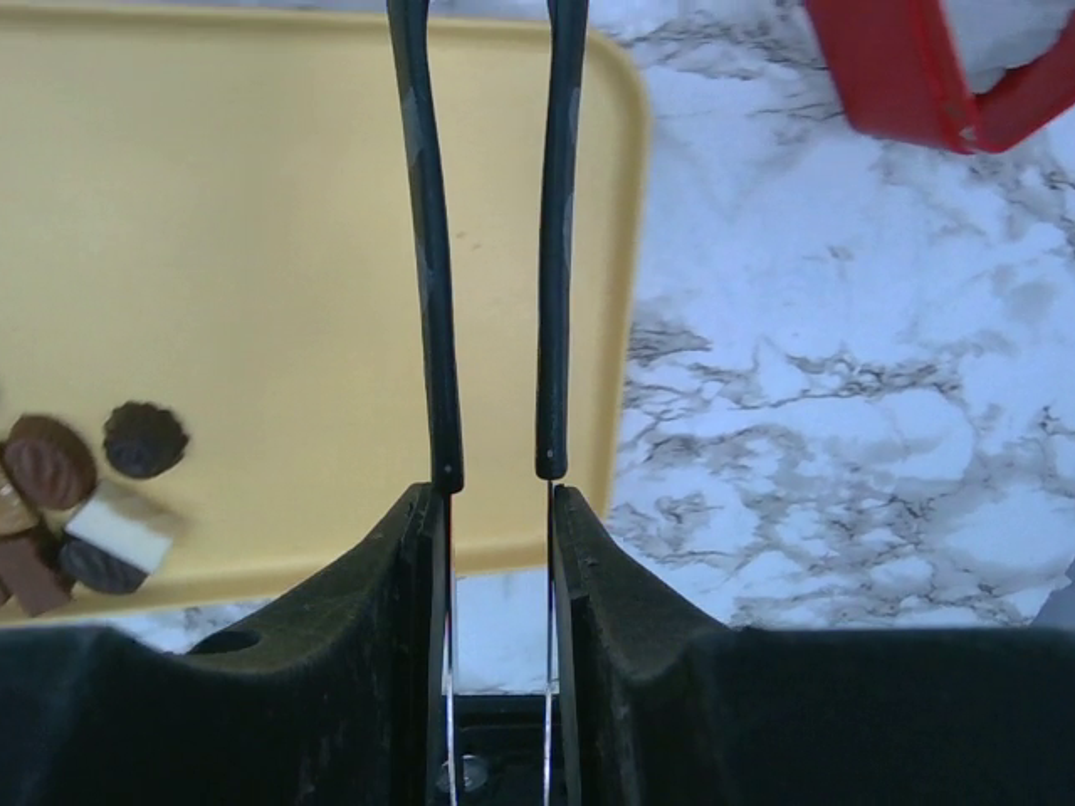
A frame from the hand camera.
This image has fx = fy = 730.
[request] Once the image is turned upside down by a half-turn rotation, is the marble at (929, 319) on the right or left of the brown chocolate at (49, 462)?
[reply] left
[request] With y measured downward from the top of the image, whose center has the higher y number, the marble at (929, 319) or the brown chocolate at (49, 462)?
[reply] the brown chocolate
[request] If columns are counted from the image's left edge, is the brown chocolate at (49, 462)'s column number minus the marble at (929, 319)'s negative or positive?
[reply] negative
